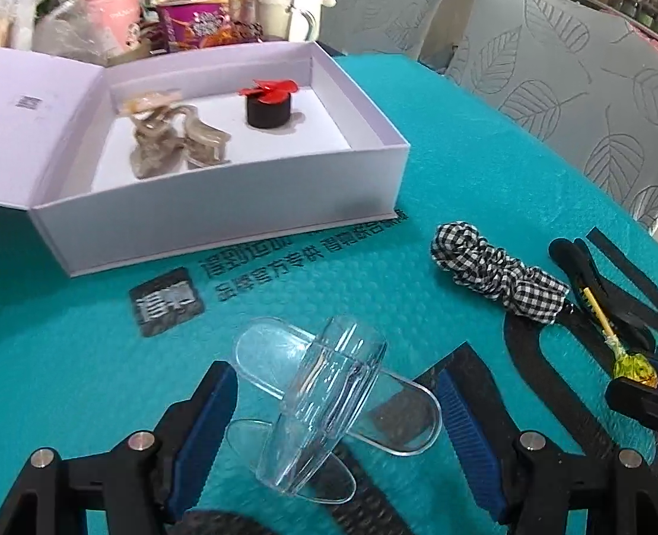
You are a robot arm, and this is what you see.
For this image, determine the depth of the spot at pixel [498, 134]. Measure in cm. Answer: The distance from the camera to the spot at pixel [498, 134] is 33.8 cm.
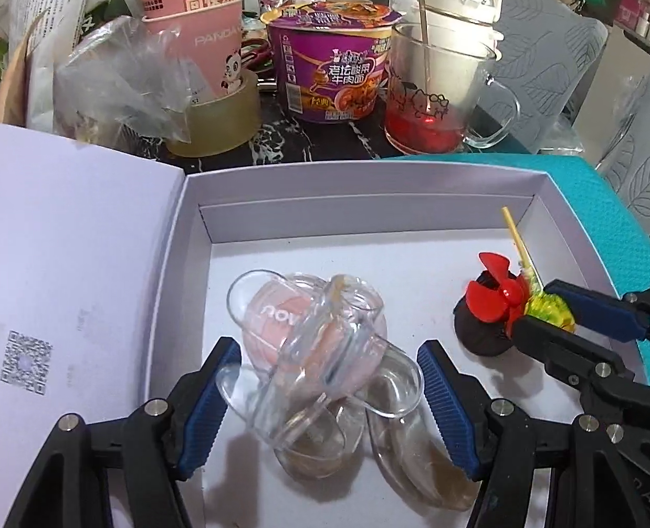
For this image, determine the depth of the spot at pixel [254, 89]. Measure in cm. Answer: The distance from the camera to the spot at pixel [254, 89] is 26.5 cm.
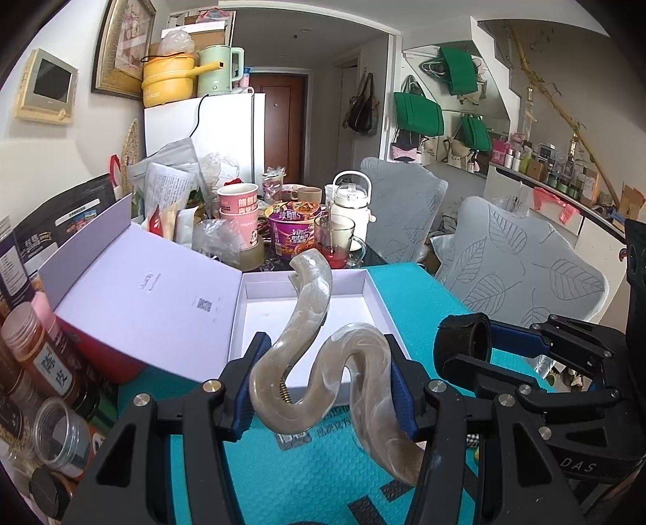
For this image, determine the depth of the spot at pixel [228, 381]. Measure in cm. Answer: The distance from the camera to the spot at pixel [228, 381] is 8.0 cm.
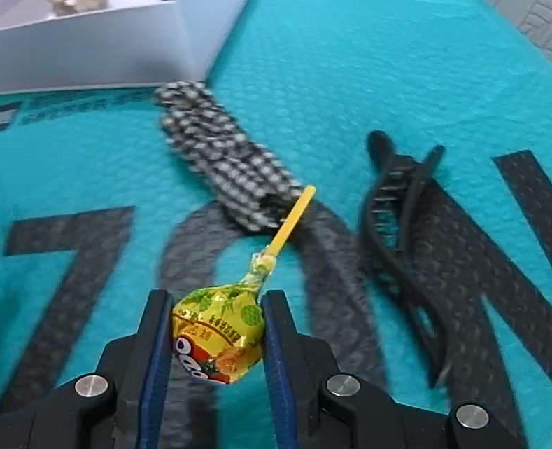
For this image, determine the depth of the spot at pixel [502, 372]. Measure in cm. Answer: The distance from the camera to the spot at pixel [502, 372] is 13.1 cm.
